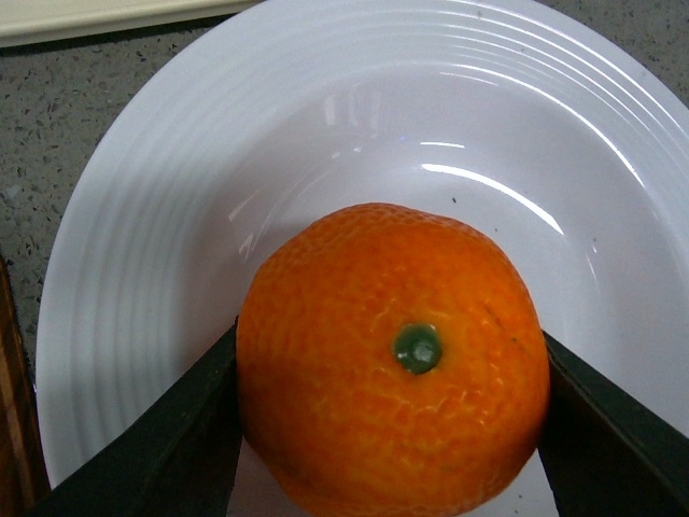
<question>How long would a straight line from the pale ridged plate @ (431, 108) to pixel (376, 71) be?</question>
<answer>22 millimeters</answer>
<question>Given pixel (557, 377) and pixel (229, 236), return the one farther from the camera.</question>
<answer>Pixel (229, 236)</answer>
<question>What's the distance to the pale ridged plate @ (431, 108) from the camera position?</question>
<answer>144 millimeters</answer>
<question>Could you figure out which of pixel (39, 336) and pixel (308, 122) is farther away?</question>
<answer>Pixel (308, 122)</answer>
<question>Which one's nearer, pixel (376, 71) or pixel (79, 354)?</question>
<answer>Pixel (79, 354)</answer>
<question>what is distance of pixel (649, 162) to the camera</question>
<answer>143 millimeters</answer>
